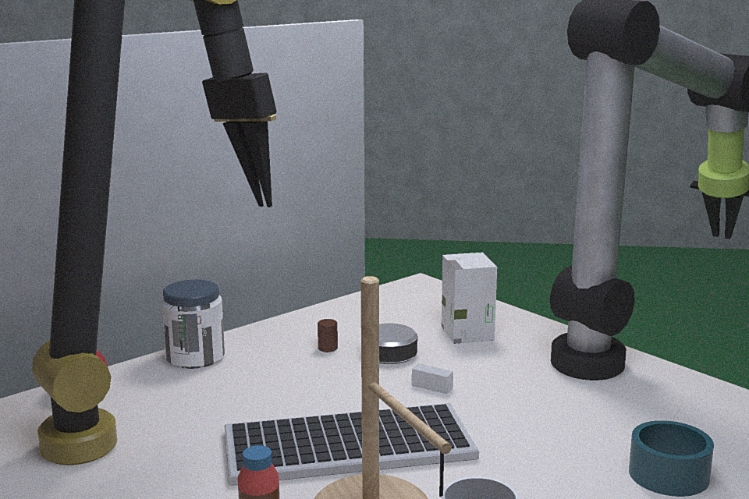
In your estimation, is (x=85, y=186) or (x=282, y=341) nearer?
(x=85, y=186)

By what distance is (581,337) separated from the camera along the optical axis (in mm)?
1383

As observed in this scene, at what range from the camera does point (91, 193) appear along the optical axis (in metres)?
1.098

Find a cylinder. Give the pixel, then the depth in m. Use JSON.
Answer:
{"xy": [328, 335], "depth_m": 1.465}

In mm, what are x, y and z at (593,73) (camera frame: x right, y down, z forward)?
(293, -236, 1279)

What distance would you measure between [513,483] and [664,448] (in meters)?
0.199

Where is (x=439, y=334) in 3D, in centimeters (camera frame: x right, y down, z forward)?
(10.5, 13.7, 154.3)

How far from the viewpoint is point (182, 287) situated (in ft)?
4.678

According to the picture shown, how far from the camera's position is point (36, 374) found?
1.163 m

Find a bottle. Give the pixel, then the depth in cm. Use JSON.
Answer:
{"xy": [258, 475], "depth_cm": 99.0}

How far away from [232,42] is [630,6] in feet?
1.672

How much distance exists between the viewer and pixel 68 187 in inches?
43.17

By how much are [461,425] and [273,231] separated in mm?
703

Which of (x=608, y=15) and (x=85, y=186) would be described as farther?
(x=608, y=15)

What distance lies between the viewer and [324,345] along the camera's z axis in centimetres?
147.1

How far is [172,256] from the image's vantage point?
65.63 inches

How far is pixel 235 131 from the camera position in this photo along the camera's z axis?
48.93 inches

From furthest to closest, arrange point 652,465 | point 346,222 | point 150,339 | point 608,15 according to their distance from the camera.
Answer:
point 346,222, point 150,339, point 608,15, point 652,465

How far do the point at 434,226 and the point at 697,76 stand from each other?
311.0 cm
